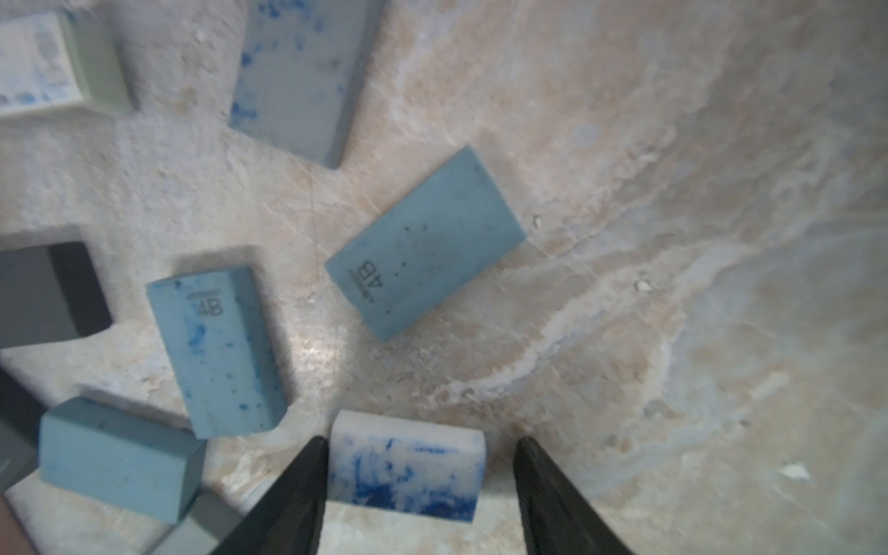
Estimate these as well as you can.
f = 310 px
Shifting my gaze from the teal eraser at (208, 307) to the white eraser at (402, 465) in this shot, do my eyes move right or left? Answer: Right.
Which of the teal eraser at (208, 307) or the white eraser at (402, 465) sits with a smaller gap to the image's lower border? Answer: The white eraser.
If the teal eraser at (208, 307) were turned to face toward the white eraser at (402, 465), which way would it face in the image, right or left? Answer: Right.
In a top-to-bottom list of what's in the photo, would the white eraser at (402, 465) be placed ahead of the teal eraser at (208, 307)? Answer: No.
